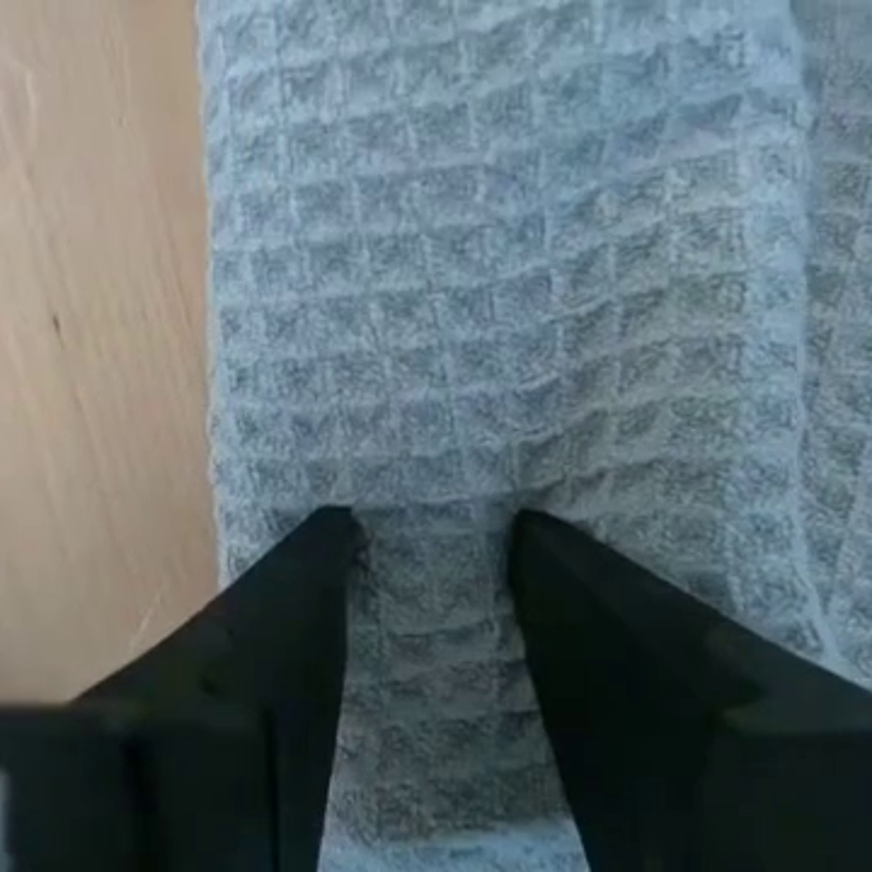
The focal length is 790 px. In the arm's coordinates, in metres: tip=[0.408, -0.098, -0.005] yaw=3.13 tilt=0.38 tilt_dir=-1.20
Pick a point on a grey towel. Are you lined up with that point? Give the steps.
Grey towel: pixel (548, 243)
Where the gripper would land: (424, 572)
Error right in the image ≈ 0.015 m
Error up in the image ≈ 0.044 m
Image right, in the arm's axes = (cos(yaw), sin(yaw)) = (cos(3.13), sin(3.13)) = (-1.000, 0.012)
Image up, in the arm's axes = (-sin(yaw), cos(yaw)) = (-0.012, -1.000)
Move = error right × image right + error up × image up = 0.015 × (-1.000, 0.012) + 0.044 × (-0.012, -1.000) = (-0.016, -0.044) m
Target = tip + move = (0.408, -0.098) + (-0.016, -0.044) = (0.392, -0.142) m
Distance to move = √((-0.016)² + (-0.044)²) = 0.047 m
Lined up (within 0.02 m)? 0.047 ≥ 0.02, so no
